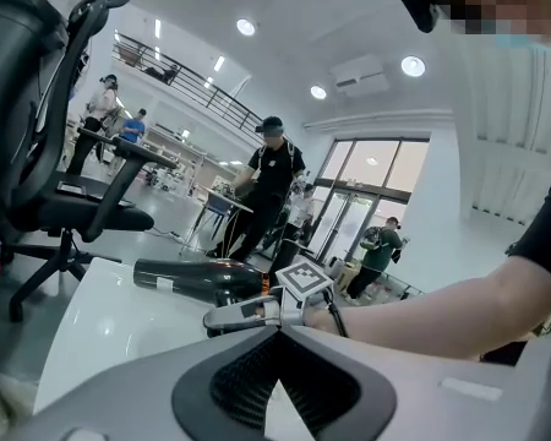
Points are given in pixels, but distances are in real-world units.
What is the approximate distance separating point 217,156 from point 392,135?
503.7 cm

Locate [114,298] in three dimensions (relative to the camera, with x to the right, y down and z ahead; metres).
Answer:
(-0.241, 0.110, 0.209)

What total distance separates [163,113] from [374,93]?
5.60 meters

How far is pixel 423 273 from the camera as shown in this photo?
273.3 cm

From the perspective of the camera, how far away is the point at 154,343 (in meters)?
0.19

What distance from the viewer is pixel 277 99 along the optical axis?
5.53m

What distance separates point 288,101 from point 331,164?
257.0 centimetres

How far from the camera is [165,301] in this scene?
0.27 meters

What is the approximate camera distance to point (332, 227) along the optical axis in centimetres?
508.5

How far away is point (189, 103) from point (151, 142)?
148.1 cm

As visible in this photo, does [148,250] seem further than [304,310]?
Yes

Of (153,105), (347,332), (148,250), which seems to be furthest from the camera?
(153,105)

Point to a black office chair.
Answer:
(52,132)

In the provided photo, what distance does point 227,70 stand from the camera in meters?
4.66

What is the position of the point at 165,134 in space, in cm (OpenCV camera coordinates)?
(-299.5, -243.4, 449.1)

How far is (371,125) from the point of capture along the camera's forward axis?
184.69 inches

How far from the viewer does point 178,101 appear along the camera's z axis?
4.21 metres

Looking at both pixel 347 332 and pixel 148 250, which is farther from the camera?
pixel 148 250
